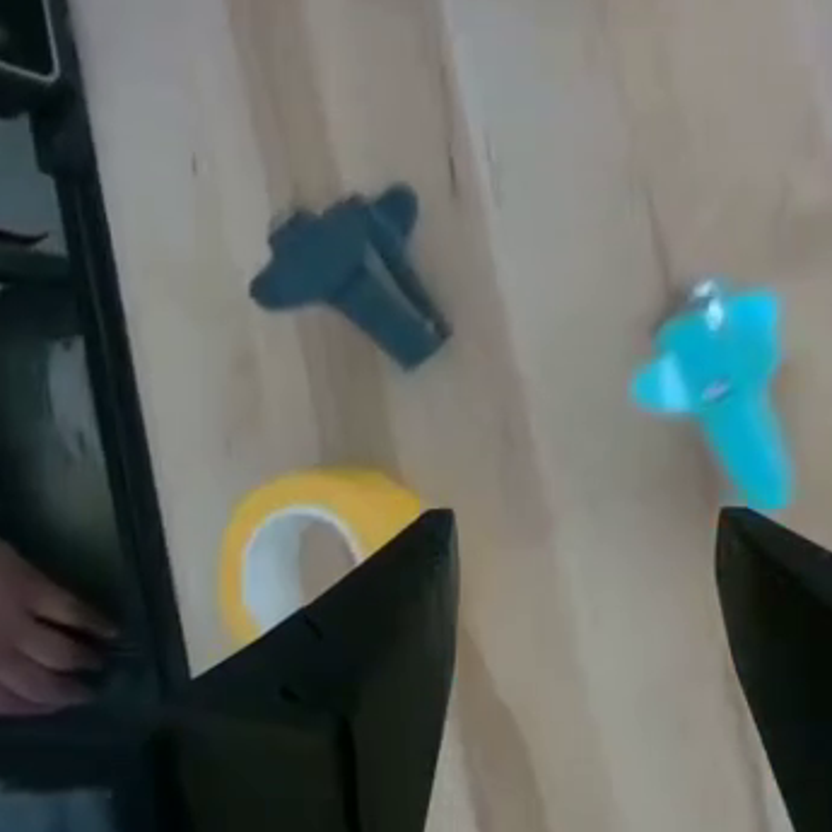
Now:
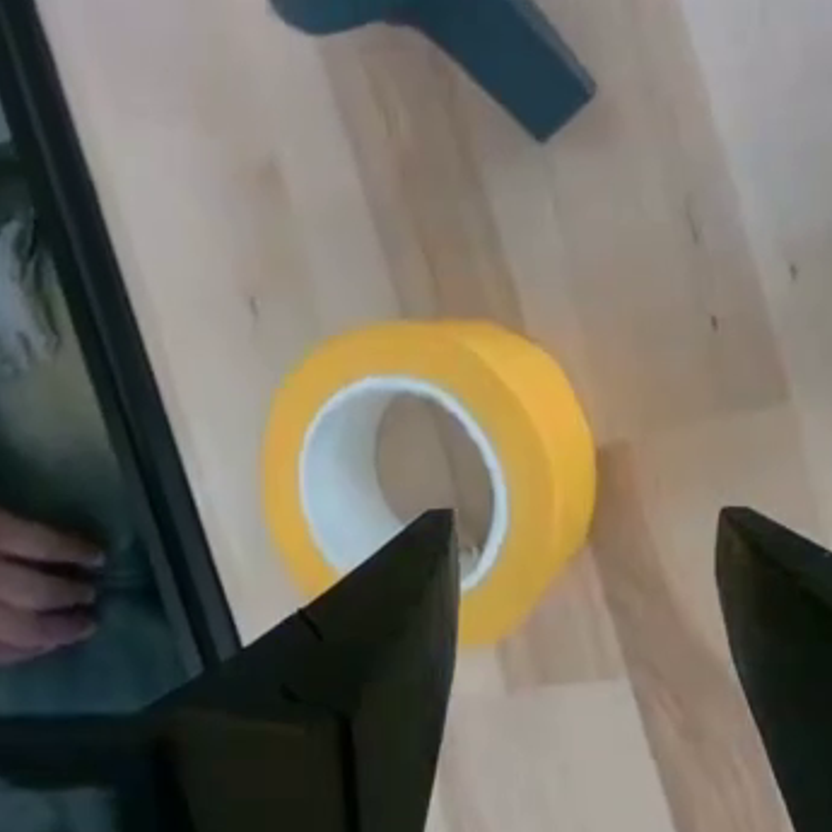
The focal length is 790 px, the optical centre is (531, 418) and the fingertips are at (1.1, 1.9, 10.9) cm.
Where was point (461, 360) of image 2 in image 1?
[354, 496]
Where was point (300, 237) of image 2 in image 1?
[262, 409]
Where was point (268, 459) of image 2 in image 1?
[223, 563]
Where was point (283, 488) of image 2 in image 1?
[232, 586]
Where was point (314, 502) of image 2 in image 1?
[252, 598]
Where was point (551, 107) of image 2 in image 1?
[413, 358]
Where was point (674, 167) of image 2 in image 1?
[493, 390]
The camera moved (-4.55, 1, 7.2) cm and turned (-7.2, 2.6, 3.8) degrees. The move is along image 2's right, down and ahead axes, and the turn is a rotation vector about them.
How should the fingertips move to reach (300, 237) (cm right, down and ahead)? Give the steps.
Match in image 1: (262, 409)
Lens distortion: small
Corrected for the turn = (262, 409) rotated by (7.2, -2.6, -3.8) degrees = (216, 328)
Parallax in y = 328 - 237 = 91 px
Pixels from centre = 328 - 418 = -90 px
Depth = (focal length × move down - pixels from centre × move ahead) / parallax = (790 × 1 - (-90) × 7.2) / 91 = (790 - (-648)) / 91 = 1438 / 91 = 15.8 cm
Right of the camera = (x - centre x) × depth / focal length = (300 - 531) × 15.8 / 790 = -4.6 cm
Down from the camera = (y - centre y) × depth / focal length = (237 - 418) × 15.8 / 790 = -3.6 cm
From the fingertips = (right, down, depth) - fingertips = (-4.6, -3.6, 15.8) - (1.1, 1.9, 10.9) = (-5.7, -5.5, 4.9) cm
Is that point where the fingertips would close? no
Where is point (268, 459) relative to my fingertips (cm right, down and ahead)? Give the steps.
Match in image 1: (223, 563)
Lens distortion: small
Corrected for the turn = (223, 563) rotated by (7.2, -2.6, -3.8) degrees = (194, 485)
Parallax in x = 194 - 268 = -74 px
Pixels from centre = 194 - 531 = -337 px
Depth = (focal length × move right - pixels from centre × move ahead) / parallax = (790 × (-4.55) - (-337) × 7.2) / (-74) = (-3594.5 - (-2426.4)) / (-74) = -1168.1 / (-74) = 15.8 cm
Right of the camera = (x - centre x) × depth / focal length = (268 - 531) × 15.8 / 790 = -5.3 cm
Down from the camera = (y - centre y) × depth / focal length = (459 - 418) × 15.8 / 790 = 0.8 cm
From the fingertips = (right, down, depth) - fingertips = (-5.3, 0.8, 15.8) - (1.1, 1.9, 10.9) = (-6.4, -1.1, 4.9) cm
Is that point where the fingertips would close? no
